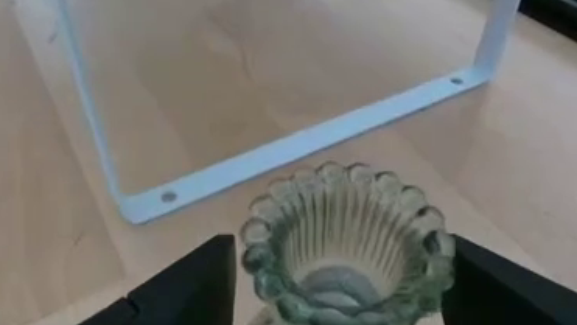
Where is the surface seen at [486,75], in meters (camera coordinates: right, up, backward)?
(0.112, 0.049, -0.285)

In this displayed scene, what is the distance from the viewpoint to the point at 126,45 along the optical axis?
305mm

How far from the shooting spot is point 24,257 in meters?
0.192

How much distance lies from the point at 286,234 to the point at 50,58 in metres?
0.250

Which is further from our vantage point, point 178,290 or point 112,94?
point 112,94

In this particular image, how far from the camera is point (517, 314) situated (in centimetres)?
7.4

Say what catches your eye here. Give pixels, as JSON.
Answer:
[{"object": "ribbed greenish glass holder", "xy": [344, 297]}]

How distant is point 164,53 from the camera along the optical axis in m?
0.301

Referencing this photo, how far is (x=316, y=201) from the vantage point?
0.346 feet

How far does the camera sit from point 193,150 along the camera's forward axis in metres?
0.240

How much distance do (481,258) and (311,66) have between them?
21.8 cm

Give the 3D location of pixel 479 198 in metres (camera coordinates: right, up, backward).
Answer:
(0.084, -0.016, -0.220)

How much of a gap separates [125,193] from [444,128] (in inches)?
6.19

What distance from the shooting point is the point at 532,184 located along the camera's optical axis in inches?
8.95

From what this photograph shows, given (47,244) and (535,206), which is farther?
(535,206)

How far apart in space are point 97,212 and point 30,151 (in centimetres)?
5.5

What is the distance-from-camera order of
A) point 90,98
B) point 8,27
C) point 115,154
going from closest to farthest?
point 115,154
point 90,98
point 8,27

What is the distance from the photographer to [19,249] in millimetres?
195
